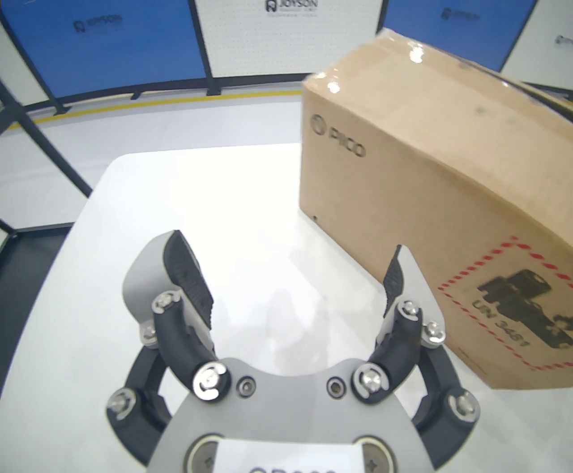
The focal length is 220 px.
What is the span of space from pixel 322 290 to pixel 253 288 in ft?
0.269

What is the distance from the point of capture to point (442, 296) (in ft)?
0.606

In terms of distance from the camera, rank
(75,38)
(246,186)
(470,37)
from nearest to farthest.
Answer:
(246,186), (75,38), (470,37)

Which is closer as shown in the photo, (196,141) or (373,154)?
(373,154)

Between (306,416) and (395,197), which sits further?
(395,197)

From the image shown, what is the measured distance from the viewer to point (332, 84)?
0.172m

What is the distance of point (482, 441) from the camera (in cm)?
16.7

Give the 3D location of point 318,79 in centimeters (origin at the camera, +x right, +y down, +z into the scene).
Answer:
(2.2, -13.3, 17.7)

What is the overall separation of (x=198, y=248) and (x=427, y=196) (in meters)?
0.263

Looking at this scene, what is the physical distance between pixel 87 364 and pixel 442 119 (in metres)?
0.388

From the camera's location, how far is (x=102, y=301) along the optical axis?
0.798 feet

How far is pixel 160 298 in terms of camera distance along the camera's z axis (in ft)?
0.249

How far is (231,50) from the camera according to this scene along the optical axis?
173.2cm

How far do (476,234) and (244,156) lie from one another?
36.1 centimetres

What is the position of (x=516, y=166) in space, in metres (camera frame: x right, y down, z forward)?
(0.138, -0.043, 0.121)

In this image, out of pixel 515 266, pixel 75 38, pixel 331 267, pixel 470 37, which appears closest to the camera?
pixel 515 266

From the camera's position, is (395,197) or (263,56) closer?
(395,197)

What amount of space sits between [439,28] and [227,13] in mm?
1844

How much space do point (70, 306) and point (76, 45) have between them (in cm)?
246.7

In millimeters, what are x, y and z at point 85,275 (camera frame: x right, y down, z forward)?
(-267, 51, 262)

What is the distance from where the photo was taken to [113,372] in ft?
0.665

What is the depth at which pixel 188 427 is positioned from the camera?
0.180 feet

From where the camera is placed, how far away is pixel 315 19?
1.634m
